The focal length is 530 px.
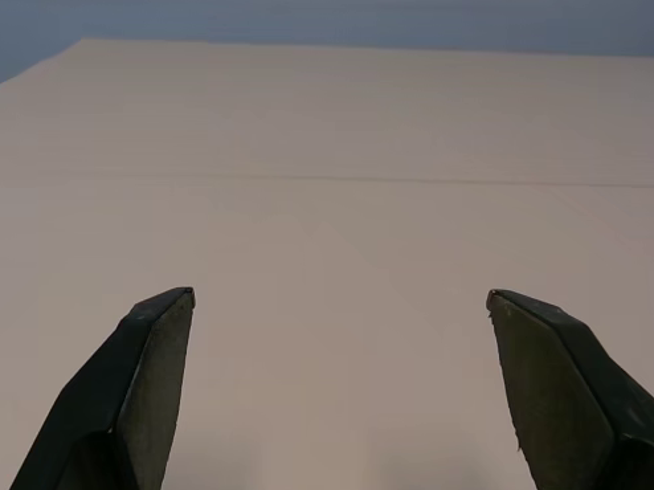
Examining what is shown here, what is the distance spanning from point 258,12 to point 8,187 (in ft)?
2.274

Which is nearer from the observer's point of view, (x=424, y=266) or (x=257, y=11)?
(x=424, y=266)

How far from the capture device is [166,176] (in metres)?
0.371

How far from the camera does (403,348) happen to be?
0.233m

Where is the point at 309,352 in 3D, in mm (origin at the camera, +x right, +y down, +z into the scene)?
(-8, 47, 226)

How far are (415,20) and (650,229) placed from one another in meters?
0.699

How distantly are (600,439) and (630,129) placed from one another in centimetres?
54.5

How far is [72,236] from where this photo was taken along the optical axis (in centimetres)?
29.3

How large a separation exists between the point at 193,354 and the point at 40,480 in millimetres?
160

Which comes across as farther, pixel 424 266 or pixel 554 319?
pixel 424 266

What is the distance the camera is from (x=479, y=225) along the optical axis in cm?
33.8

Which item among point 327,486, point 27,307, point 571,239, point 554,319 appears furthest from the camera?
point 571,239

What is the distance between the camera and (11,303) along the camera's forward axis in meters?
0.238

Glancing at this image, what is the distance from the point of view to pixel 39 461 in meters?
0.064

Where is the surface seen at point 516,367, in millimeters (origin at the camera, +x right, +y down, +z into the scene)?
(39, 25, 109)

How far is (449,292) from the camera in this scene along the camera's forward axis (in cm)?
27.3

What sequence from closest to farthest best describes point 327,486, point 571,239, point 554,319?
point 554,319 → point 327,486 → point 571,239

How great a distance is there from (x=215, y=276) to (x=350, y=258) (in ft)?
0.248

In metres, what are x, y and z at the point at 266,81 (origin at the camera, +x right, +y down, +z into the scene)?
(-0.073, -0.197, 0.629)

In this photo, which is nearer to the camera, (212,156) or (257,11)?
(212,156)

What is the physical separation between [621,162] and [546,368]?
0.422 m

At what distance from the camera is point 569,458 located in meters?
0.086

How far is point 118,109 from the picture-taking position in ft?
1.647
